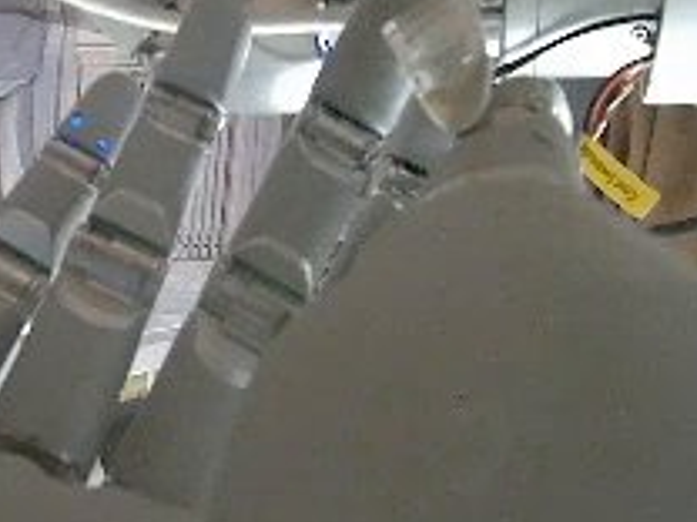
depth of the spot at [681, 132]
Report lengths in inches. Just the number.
72.8
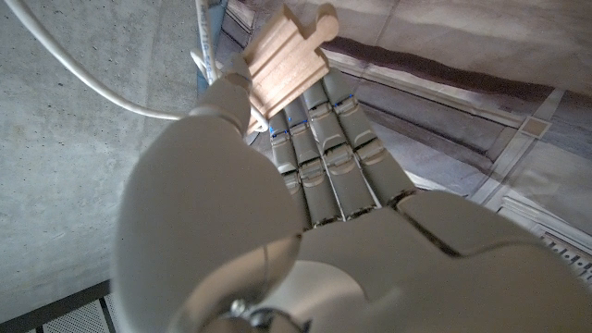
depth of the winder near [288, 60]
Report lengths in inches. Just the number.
4.6
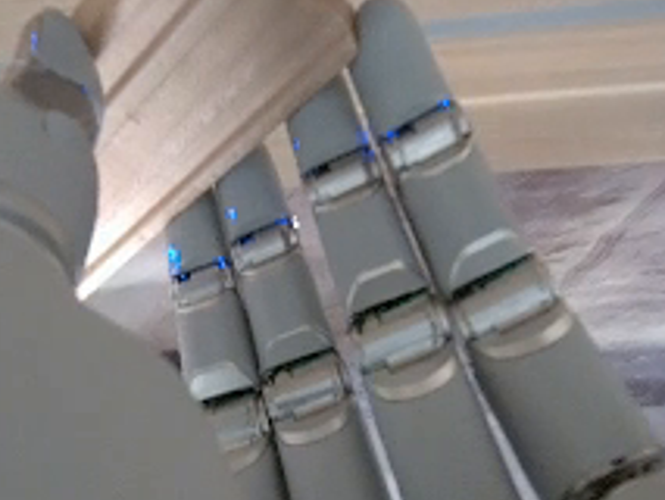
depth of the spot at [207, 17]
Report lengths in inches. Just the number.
5.0
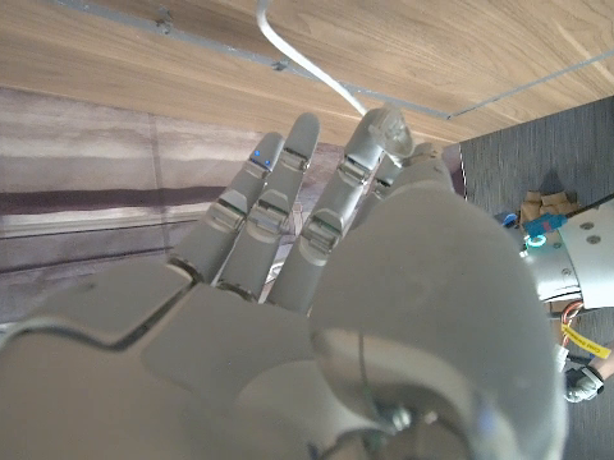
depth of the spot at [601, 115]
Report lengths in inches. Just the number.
58.4
